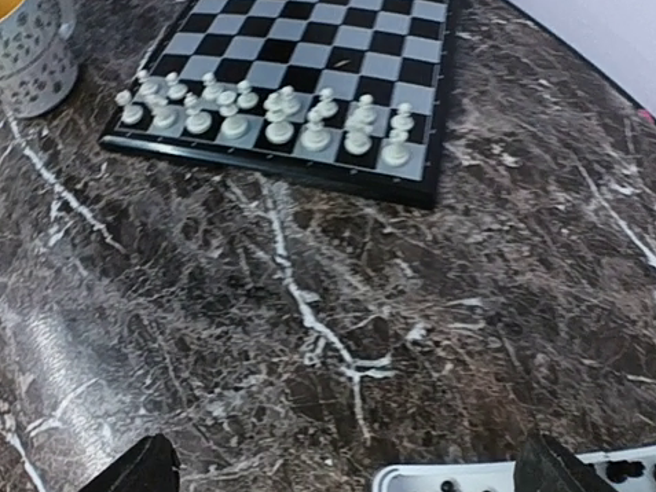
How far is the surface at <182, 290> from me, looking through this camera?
about 31.9 cm

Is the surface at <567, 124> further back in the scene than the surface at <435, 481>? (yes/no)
yes

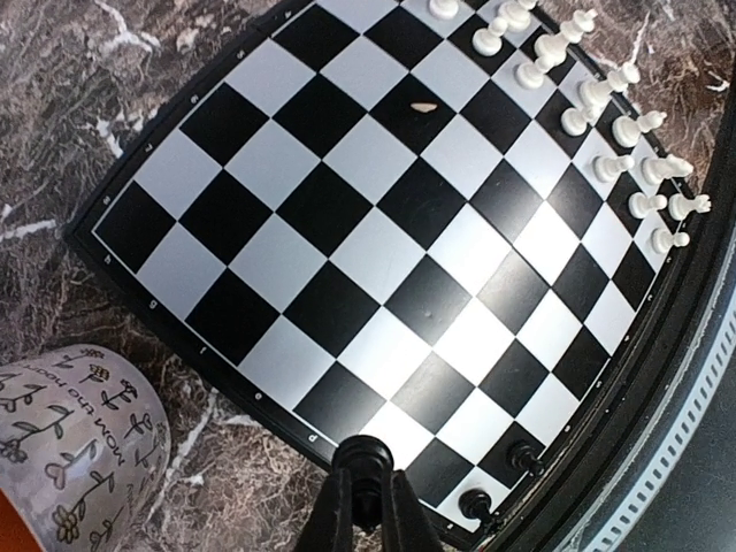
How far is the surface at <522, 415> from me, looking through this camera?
about 18.7 cm

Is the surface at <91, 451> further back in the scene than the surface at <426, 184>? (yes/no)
no

